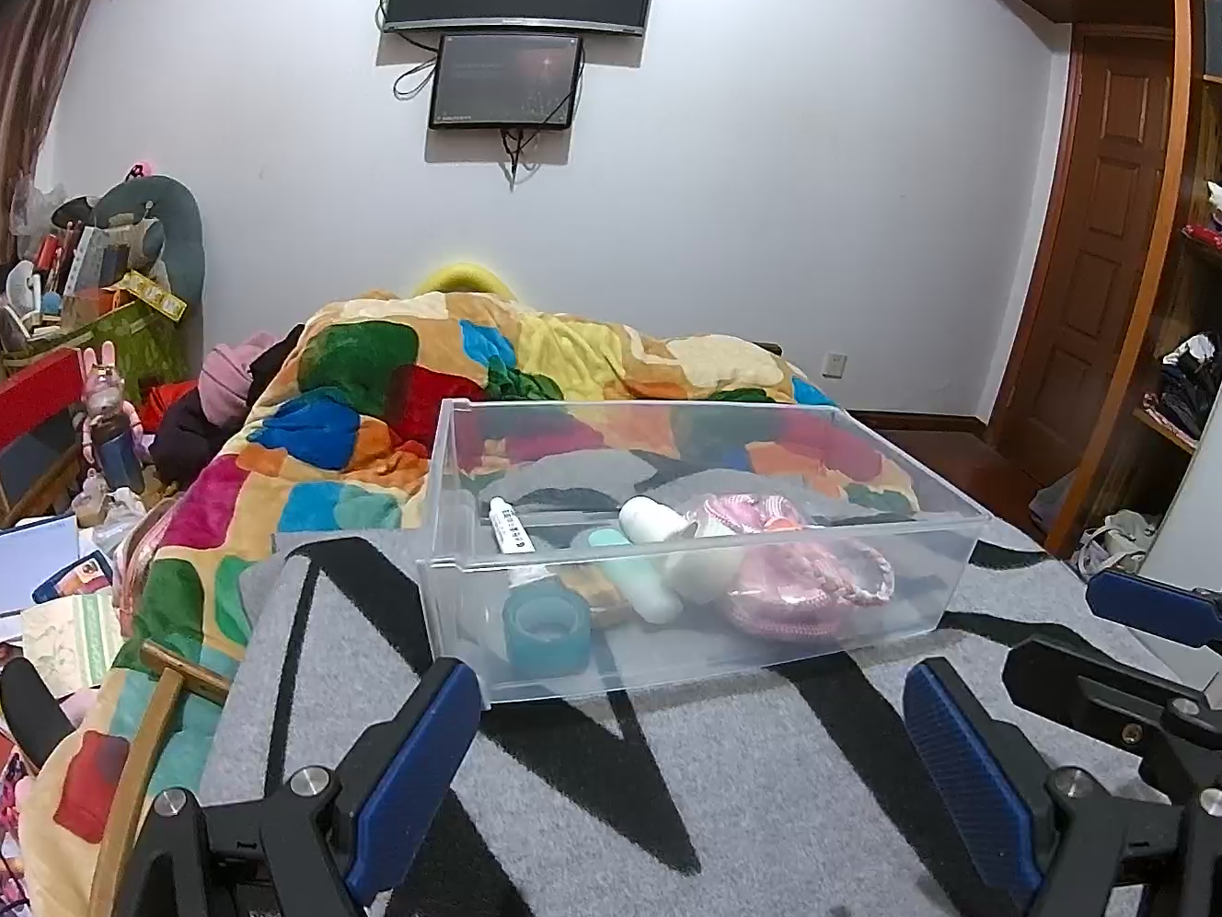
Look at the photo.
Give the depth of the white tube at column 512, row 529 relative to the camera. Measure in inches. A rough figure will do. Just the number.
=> 12
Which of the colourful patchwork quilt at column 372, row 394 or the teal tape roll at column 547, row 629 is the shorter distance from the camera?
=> teal tape roll
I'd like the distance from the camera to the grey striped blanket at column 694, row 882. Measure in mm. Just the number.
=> 155
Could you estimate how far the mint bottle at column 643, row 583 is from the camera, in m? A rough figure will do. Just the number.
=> 0.20
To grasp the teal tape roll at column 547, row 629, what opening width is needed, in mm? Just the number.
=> 32
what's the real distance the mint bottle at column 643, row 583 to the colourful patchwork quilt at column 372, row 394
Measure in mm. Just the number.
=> 568
